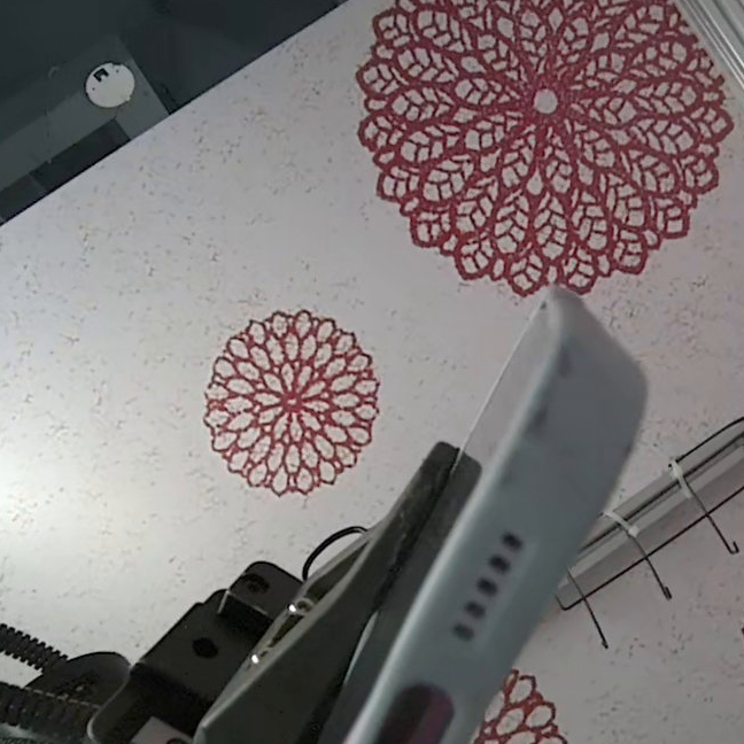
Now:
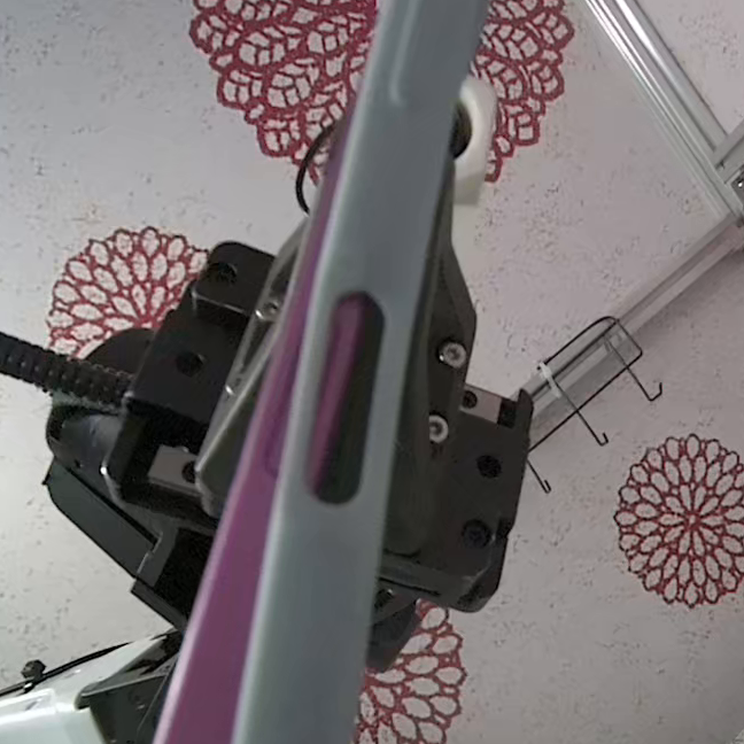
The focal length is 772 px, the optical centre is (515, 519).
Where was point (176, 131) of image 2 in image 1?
[336, 222]
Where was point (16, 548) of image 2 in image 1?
[154, 602]
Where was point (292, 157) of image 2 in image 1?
[440, 248]
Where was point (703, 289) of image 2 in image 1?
out of view
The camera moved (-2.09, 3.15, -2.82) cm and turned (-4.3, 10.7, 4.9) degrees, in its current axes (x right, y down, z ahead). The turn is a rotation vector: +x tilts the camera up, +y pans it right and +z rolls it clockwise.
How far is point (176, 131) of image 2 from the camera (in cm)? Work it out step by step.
Match in image 1: (336, 222)
Lens distortion: small, but non-square pixels can throw off triangulation
Depth ~ 72.8 cm
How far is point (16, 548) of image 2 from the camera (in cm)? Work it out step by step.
Match in image 1: (154, 602)
Lens distortion: small
Corrected for the turn = (154, 602) rotated by (4.3, -10.7, -4.9) degrees = (-30, 590)
Parallax in x = -30 - 16 = -46 px
Pixels from centre = -30 - 515 = -545 px
Depth = (focal length * move right - pixels from centre * move ahead) / parallax = (772 * (-2.09) - (-545) * (-2.82)) / (-46) = (-1613.48 - 1536.9) / (-46) = -3150.38 / (-46) = 68.5 cm
